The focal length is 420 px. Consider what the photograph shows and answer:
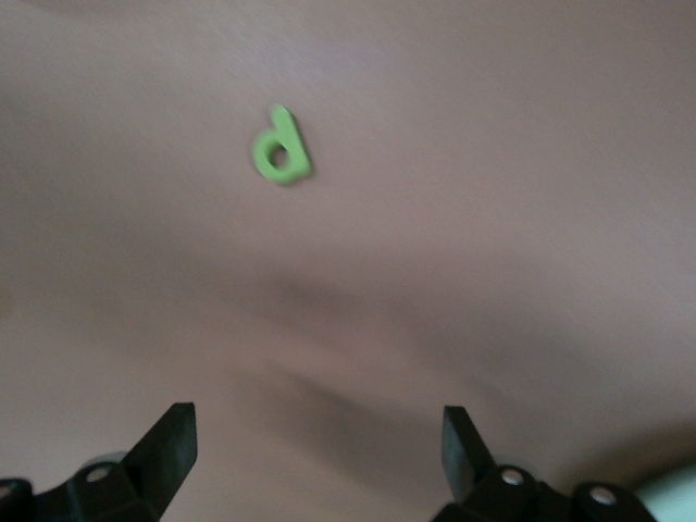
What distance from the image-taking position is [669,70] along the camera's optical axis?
18.4cm

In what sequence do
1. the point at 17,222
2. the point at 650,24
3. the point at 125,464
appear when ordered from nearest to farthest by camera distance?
the point at 125,464 < the point at 650,24 < the point at 17,222

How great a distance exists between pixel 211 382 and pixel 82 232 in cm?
10.8

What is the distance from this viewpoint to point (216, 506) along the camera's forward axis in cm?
24.8

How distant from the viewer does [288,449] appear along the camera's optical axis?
236 millimetres

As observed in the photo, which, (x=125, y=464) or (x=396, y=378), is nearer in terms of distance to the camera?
(x=125, y=464)

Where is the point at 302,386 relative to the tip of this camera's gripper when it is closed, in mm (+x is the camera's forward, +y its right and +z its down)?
(65, -15, 8)

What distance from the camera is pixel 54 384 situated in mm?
244

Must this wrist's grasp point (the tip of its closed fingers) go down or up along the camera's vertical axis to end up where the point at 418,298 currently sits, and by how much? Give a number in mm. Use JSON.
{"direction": "up", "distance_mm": 42}

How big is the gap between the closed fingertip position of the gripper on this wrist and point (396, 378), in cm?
6.8

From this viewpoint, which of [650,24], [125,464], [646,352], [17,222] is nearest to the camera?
[125,464]

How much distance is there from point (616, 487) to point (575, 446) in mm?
140

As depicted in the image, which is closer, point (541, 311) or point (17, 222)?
point (541, 311)

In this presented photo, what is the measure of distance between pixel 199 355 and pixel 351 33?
0.598 ft

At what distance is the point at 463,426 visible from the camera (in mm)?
130

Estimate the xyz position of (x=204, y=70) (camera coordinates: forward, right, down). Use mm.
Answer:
(204, -71, -94)

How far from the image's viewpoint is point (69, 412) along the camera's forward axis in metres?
0.247

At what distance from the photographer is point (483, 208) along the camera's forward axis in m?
0.202

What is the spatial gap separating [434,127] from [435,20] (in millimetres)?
47

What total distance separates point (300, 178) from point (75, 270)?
137mm

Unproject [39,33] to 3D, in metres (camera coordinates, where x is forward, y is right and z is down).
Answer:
(0.209, -0.156, -0.115)

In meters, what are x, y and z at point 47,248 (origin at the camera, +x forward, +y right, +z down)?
(0.229, -0.167, -0.008)

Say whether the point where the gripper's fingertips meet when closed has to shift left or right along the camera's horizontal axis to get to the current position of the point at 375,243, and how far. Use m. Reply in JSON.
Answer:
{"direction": "right", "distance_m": 0.023}

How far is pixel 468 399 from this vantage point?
22.0 cm

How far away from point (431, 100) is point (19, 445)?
30.9cm

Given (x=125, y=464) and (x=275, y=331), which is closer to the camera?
(x=125, y=464)

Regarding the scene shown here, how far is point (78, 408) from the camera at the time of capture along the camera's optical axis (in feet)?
0.805
